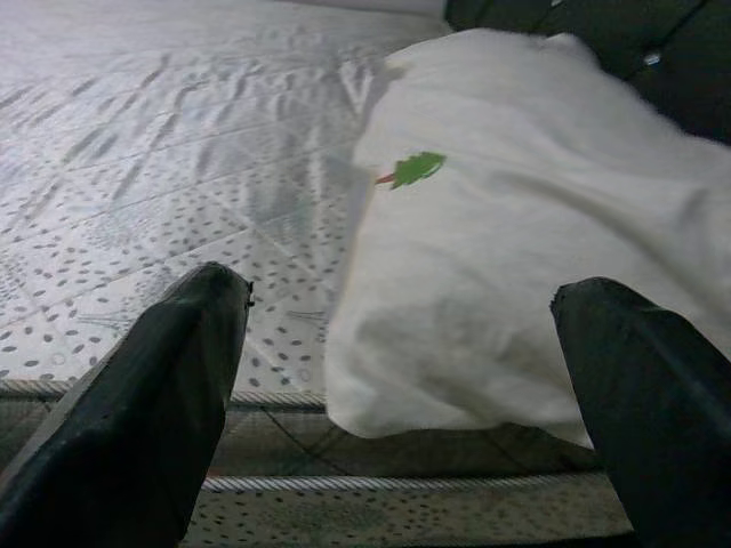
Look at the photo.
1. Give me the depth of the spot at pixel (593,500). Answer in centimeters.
39.2
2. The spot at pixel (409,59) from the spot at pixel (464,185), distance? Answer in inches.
11.1
